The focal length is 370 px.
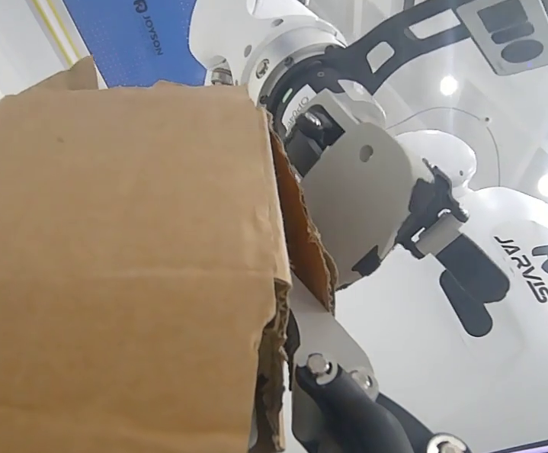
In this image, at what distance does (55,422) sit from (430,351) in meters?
0.327

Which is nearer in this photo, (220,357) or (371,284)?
(220,357)

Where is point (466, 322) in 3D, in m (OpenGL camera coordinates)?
(0.169, -0.083, -0.310)

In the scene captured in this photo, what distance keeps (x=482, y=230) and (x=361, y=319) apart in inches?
5.61

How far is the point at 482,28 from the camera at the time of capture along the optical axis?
170mm

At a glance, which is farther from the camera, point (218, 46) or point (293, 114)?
point (218, 46)

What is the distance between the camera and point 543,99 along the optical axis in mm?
4179

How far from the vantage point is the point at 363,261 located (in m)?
0.139

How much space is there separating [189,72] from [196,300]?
3.409 m

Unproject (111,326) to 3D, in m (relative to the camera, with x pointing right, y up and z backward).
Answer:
(-0.028, -0.017, -0.060)

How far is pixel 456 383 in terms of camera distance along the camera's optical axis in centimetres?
29.1

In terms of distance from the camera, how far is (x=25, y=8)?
92.56 inches

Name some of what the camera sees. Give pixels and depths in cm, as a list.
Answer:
- carton (35, 322): 5.9 cm

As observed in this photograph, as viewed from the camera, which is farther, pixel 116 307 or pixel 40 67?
pixel 40 67

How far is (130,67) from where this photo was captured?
3010mm

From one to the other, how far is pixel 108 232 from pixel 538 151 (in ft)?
17.833

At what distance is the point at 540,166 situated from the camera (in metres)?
4.389

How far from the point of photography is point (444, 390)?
0.295 meters
